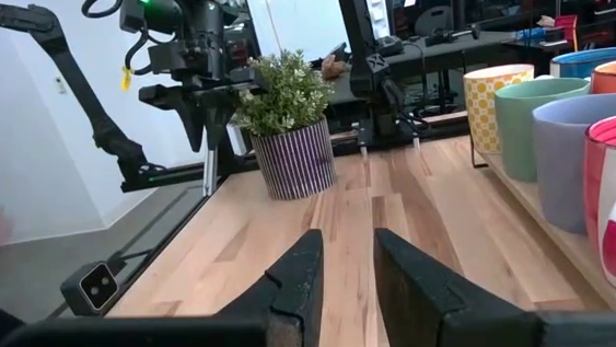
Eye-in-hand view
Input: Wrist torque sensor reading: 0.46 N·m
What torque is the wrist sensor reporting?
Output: 0.46 N·m
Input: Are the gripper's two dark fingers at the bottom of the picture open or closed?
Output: Open, with a gap between them
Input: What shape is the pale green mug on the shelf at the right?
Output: It is roughly cylindrical, like a rounded cup.
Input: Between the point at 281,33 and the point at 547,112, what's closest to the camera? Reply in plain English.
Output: The point at 547,112 is closer to the camera.
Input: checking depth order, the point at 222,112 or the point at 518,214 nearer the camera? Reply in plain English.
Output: the point at 518,214
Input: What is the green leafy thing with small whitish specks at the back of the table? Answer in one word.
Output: Plant
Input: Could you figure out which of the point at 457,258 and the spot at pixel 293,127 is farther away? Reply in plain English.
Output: I'd go with the spot at pixel 293,127.
